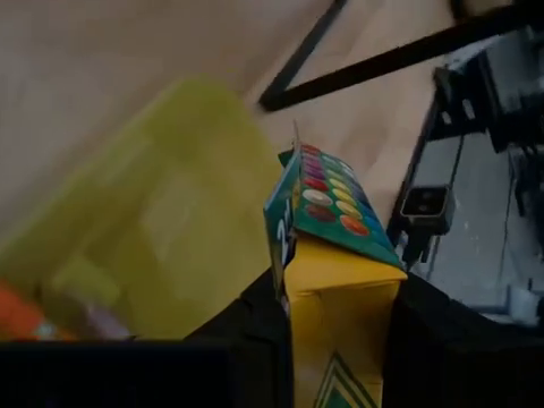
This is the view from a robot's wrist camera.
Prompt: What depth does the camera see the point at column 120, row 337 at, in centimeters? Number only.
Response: 17.1

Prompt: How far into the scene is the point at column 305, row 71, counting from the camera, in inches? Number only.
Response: 11.4

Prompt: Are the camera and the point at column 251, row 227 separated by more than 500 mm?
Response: no

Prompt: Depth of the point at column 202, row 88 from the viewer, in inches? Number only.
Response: 8.5

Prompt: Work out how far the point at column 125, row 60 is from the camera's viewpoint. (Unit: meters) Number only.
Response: 0.183

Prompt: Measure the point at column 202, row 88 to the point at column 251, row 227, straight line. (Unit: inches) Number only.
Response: 3.5

